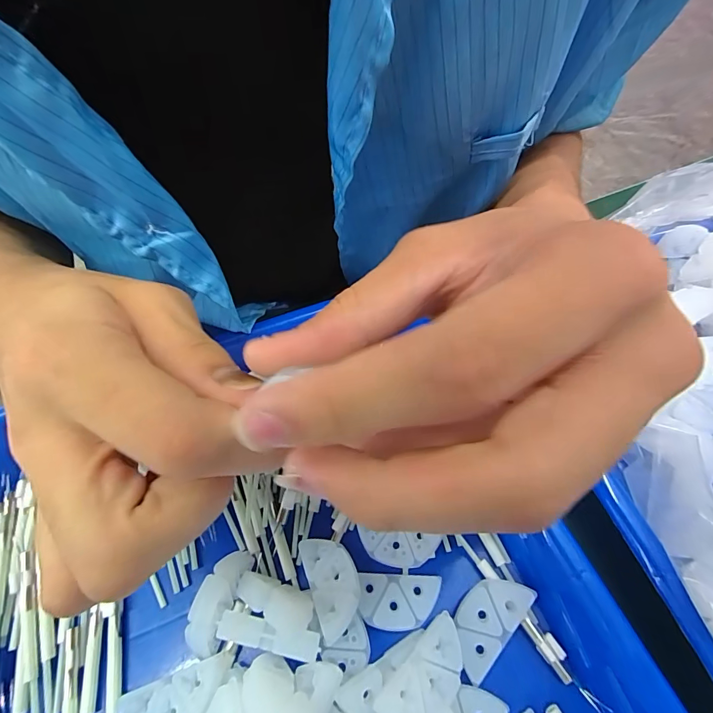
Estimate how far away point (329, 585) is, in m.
0.154
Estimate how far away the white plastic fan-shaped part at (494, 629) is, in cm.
15.1
